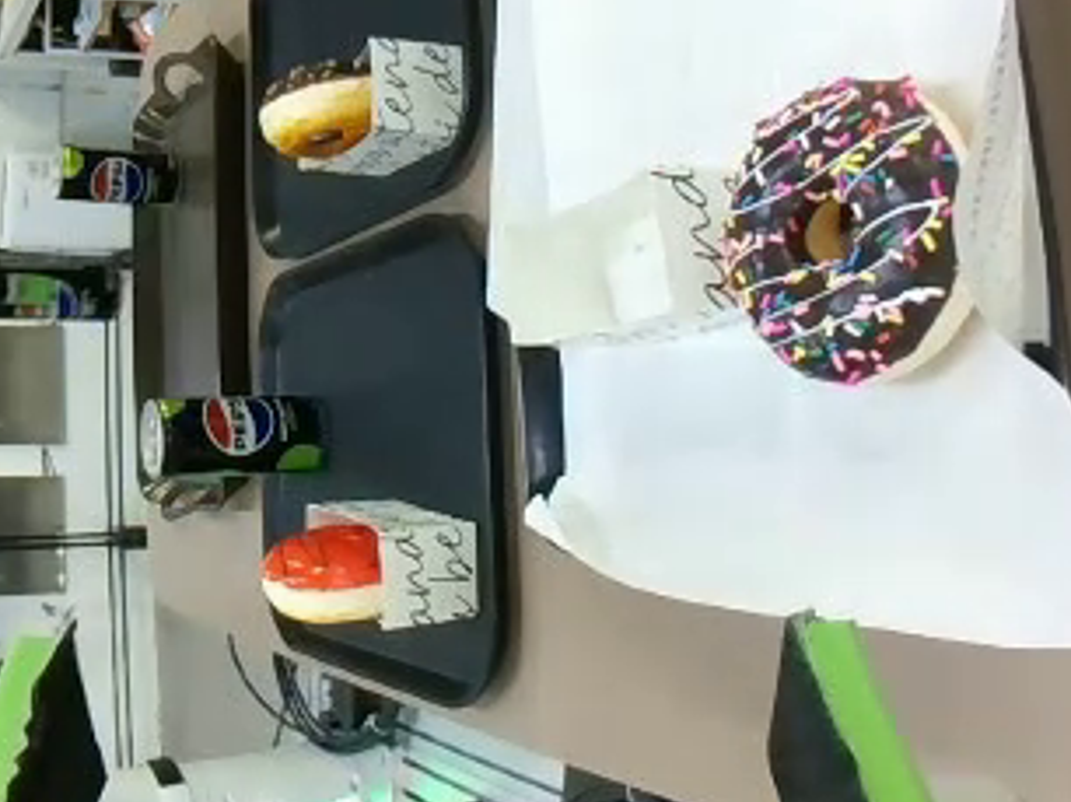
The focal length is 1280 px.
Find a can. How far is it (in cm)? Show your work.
Pixel: (218, 436)
Endpoints: (143, 443), (321, 433)
Apparent span = sqrt((321 - 143)**2 + (443 - 433)**2) = 178 px
True span ~ 10.8 cm
Depth = focal length * true span / apparent span = 1280 * 10.8 / 178 = 77.7 cm
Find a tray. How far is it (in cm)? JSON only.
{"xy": [379, 330], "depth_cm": 70.2}
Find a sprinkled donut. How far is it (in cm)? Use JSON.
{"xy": [838, 225], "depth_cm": 35.2}
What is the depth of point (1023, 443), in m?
0.305
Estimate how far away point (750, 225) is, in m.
0.382
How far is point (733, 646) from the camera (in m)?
0.449
